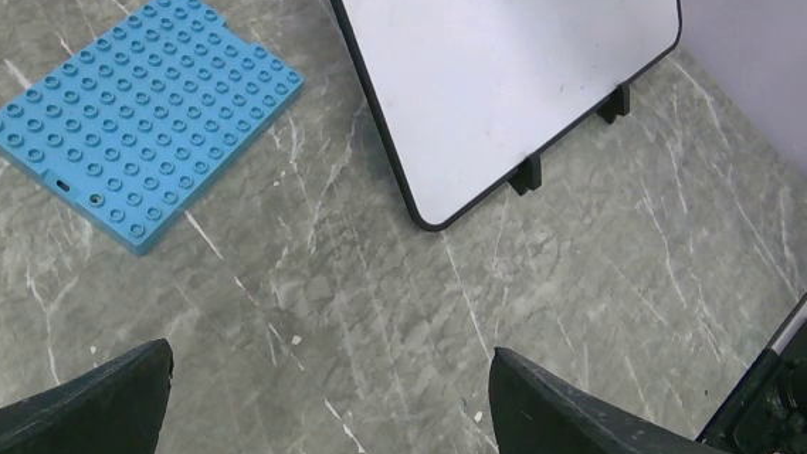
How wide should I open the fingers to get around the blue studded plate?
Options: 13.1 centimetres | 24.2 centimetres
13.1 centimetres
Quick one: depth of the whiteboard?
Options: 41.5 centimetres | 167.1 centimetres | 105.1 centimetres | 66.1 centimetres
41.5 centimetres
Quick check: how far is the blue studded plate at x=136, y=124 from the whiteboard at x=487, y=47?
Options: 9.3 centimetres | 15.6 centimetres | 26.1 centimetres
26.1 centimetres
